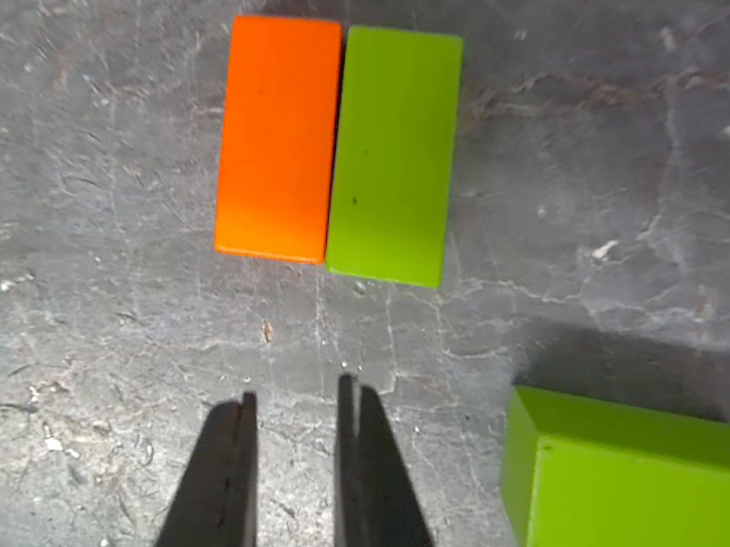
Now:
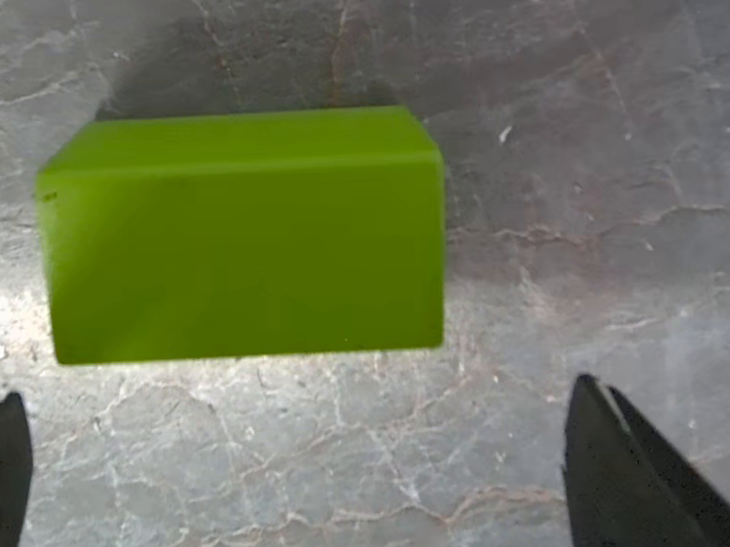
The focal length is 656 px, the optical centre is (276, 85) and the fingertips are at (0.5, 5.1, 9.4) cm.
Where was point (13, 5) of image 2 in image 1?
[475, 295]
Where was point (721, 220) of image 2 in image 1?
out of view
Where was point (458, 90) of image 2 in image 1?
out of view
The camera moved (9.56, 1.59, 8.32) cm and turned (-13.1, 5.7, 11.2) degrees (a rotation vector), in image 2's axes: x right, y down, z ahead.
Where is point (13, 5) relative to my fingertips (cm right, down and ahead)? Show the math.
Match in image 1: (475, 295)
Lens distortion: small
Without the rotation = (475, 295) rotated by (13.1, -5.7, -11.2) degrees = (420, 103)
Parallax in x = 420 - 13 = 407 px
Pixels from centre = 420 - 276 = 144 px
Depth = (focal length · move right - pixels from centre · move ahead) / parallax = (656 · 9.56 - 144 · 8.32) / 407 = (6271.36 - 1198.08) / 407 = 5073.28 / 407 = 12.5 cm
Right of the camera = (x - centre x) · depth / focal length = (13 - 276) · 12.5 / 656 = -5.0 cm
Down from the camera = (y - centre y) · depth / focal length = (5 - 85) · 12.5 / 656 = -1.5 cm
Offset = (right, down, depth) - fingertips = (-5.0, -1.5, 12.5) - (0.5, 5.1, 9.4) = (-5.5, -6.6, 3.1) cm
Between the fingers? no
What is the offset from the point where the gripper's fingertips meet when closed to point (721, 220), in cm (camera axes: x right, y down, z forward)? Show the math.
Match in image 1: out of view, so can't triangulate
Depth by eye ≈ 13.2 cm
Right of the camera ≈ 9.0 cm
Down from the camera ≈ 2.5 cm
Offset = (right, down, depth) - fingertips = (9.0, 2.5, 13.2) - (0.5, 5.1, 9.4) = (8.5, -2.6, 3.8) cm
Between the fingers? no
